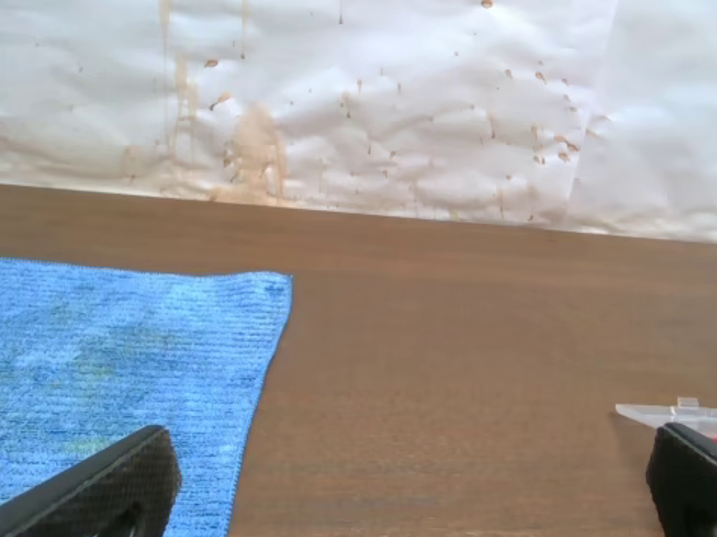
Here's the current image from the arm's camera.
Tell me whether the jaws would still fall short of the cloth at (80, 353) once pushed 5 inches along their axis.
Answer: yes
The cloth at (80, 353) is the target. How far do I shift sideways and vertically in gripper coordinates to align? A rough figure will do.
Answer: 24 centimeters to the left, 13 centimeters down
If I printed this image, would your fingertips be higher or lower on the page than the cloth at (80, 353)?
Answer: lower
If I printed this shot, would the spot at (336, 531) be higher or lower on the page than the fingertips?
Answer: lower
